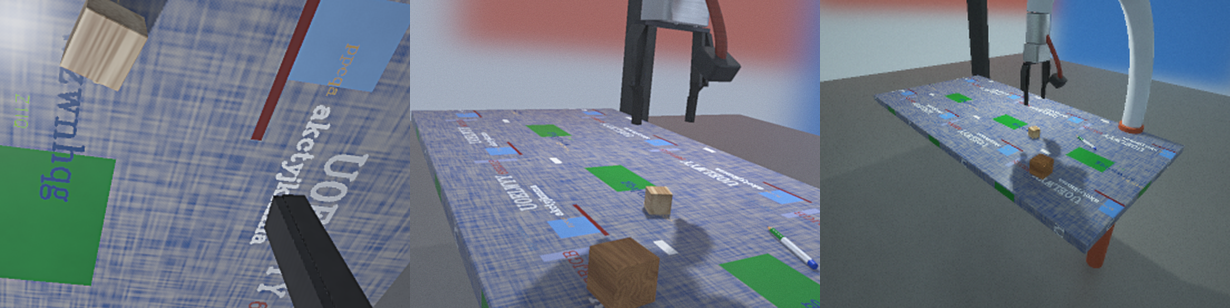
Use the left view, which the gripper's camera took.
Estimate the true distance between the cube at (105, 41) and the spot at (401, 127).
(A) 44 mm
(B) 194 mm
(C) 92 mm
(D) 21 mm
B
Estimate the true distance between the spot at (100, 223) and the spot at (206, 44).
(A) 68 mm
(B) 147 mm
B
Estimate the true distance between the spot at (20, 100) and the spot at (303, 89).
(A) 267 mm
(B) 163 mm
B
